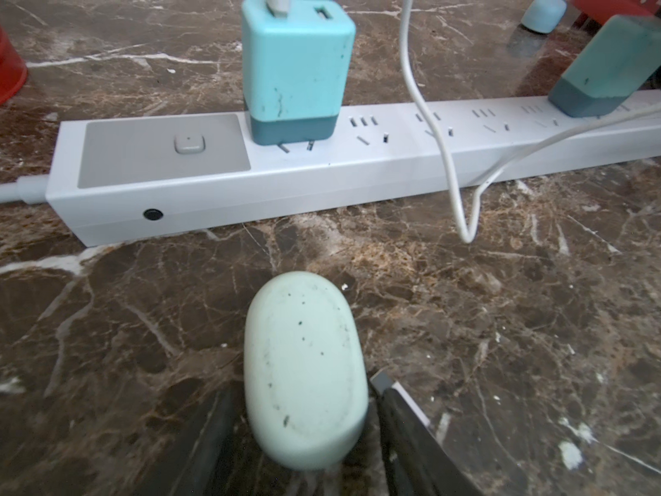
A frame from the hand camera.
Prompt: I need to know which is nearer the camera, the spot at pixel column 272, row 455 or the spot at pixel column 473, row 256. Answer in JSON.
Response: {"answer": "spot at pixel column 272, row 455"}

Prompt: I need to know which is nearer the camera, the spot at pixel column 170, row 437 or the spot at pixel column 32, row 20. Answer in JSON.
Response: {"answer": "spot at pixel column 170, row 437"}

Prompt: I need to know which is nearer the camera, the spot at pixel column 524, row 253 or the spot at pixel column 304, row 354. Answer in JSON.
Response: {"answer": "spot at pixel column 304, row 354"}

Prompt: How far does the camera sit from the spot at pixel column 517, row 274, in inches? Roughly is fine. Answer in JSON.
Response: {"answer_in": 6}

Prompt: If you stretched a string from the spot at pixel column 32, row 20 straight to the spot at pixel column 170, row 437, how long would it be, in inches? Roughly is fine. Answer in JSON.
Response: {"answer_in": 12}

